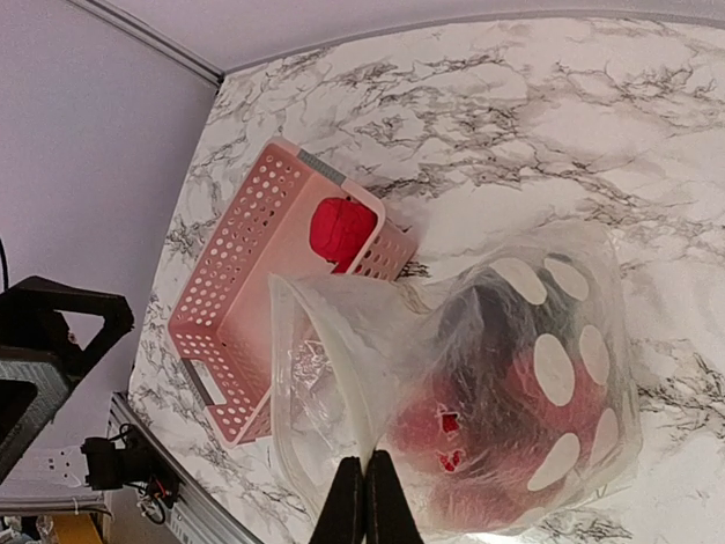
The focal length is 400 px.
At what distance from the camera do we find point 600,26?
32.2 centimetres

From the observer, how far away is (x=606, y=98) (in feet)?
1.023

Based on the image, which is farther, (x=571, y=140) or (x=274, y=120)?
(x=274, y=120)

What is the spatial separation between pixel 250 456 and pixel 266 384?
10.3 centimetres

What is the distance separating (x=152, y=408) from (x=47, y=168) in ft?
1.576

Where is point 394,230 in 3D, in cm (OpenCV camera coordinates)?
(2.8, -3.6, 34.4)

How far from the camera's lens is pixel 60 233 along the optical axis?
594 millimetres

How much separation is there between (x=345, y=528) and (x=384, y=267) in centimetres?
30.7

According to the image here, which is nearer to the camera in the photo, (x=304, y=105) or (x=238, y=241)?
(x=238, y=241)

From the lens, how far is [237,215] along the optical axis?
1.538 feet

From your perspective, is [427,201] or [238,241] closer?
[427,201]

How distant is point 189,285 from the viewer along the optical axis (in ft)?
1.559

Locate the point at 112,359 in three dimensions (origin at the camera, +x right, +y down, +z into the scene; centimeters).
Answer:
(-52.8, 18.6, 71.9)

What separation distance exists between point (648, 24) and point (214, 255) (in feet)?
1.892

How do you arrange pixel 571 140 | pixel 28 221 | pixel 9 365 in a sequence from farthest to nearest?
pixel 28 221
pixel 571 140
pixel 9 365

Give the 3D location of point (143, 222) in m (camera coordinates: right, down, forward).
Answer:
(-0.451, -0.101, 0.736)

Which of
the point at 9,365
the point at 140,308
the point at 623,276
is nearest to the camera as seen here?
the point at 9,365

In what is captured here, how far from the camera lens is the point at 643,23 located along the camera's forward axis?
0.963 ft

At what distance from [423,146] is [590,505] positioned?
38.7 centimetres

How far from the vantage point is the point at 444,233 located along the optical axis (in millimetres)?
384

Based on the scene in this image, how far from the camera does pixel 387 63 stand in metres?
0.477

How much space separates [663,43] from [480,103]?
0.219m

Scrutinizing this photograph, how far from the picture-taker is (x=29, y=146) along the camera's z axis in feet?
1.682
